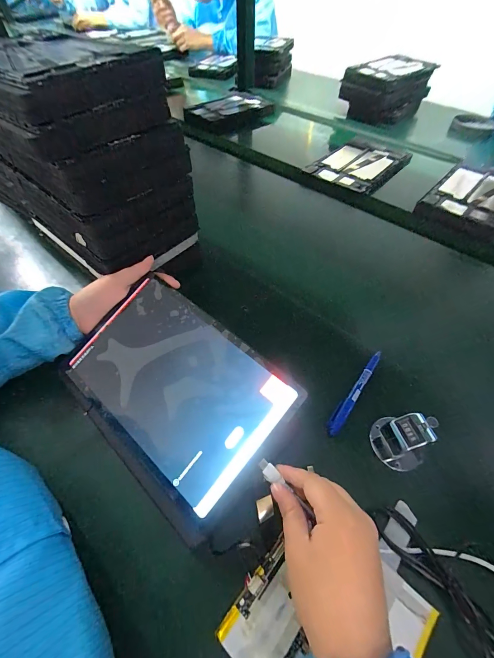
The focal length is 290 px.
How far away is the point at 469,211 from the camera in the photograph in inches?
21.59

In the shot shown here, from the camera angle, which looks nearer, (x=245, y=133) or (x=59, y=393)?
(x=59, y=393)

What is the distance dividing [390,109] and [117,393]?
1.004 meters

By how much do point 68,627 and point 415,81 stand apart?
1.222 meters

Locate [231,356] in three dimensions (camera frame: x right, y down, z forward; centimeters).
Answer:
(-1.6, 2.8, 29.8)

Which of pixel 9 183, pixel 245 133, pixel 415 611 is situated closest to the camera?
pixel 415 611

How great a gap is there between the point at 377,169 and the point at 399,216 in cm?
16.6

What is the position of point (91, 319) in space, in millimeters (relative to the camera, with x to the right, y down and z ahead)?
(-186, -11, 347)

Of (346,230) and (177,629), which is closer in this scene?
(177,629)

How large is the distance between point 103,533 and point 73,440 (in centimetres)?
10.1

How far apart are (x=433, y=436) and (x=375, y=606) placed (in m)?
0.152

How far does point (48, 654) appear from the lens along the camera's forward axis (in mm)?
171

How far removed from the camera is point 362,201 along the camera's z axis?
1.974 ft

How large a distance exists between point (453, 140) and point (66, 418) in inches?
45.06

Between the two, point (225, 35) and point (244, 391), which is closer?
point (244, 391)

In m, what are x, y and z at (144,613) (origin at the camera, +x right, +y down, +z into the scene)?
(-0.084, 0.233, 0.238)

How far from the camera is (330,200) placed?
62.6 centimetres

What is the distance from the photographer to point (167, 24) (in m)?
1.308

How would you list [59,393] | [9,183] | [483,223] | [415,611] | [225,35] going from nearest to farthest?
[415,611]
[59,393]
[9,183]
[483,223]
[225,35]

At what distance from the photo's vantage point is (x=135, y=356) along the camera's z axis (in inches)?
12.61

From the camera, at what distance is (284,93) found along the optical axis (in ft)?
3.548

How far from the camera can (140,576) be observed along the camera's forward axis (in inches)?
9.88

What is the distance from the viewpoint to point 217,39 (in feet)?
3.827
